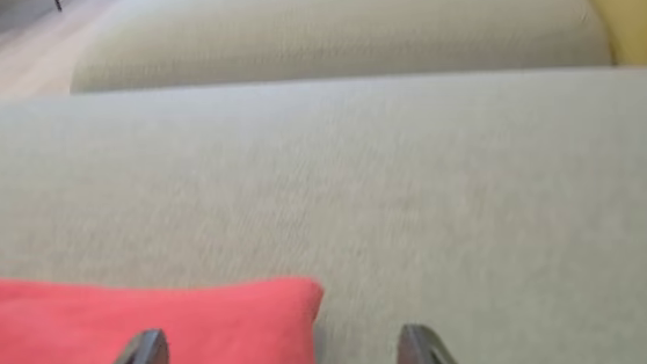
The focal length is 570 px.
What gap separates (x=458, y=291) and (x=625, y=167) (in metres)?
0.109

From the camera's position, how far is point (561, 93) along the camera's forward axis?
33.5 cm

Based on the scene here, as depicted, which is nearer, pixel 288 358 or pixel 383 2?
pixel 288 358

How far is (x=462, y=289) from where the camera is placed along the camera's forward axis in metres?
0.199

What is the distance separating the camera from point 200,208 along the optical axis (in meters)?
0.258

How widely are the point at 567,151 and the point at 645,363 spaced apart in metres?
0.124

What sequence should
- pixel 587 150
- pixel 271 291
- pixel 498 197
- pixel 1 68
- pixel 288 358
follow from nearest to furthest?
pixel 288 358 < pixel 271 291 < pixel 498 197 < pixel 587 150 < pixel 1 68

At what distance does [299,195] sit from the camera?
260 mm

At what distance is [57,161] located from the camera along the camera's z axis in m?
0.317

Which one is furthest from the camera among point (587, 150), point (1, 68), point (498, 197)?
point (1, 68)

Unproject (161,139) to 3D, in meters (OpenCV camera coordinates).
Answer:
(-0.091, -0.024, 0.327)

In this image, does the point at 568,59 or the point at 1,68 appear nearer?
the point at 568,59

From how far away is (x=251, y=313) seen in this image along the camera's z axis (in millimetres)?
165

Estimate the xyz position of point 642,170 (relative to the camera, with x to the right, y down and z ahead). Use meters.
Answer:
(0.132, -0.003, 0.253)

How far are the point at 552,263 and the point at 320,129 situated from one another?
0.491ft

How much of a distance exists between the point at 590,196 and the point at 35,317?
21.1 cm

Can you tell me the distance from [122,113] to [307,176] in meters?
0.168

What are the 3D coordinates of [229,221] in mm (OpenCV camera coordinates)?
(-41, 17, 247)

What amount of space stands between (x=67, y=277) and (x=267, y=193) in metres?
0.094

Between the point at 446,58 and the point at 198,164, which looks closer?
the point at 198,164

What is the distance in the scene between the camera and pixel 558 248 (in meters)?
0.213

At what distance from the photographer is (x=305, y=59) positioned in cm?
58.0

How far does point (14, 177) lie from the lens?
30.8cm
